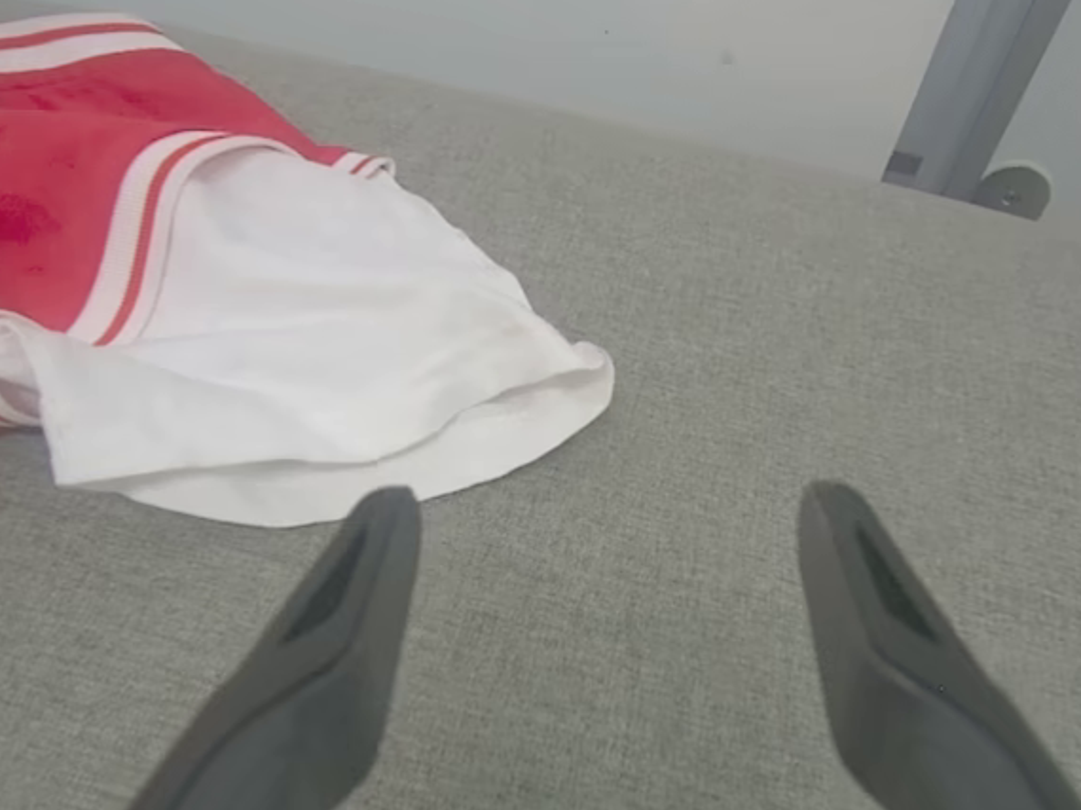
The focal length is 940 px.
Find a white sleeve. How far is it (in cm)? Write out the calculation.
Position in the image: (349, 365)
Endpoints: (119, 490), (470, 240)
Size in the image = sqrt((470 - 119)**2 + (490 - 240)**2) = 431 px
True size ~ 10.5 cm
Distance = focal length * true size / size in the image = 940 * 10.5 / 431 = 22.9 cm
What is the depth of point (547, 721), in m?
0.194
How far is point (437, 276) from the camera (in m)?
0.242
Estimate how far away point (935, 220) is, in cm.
32.8
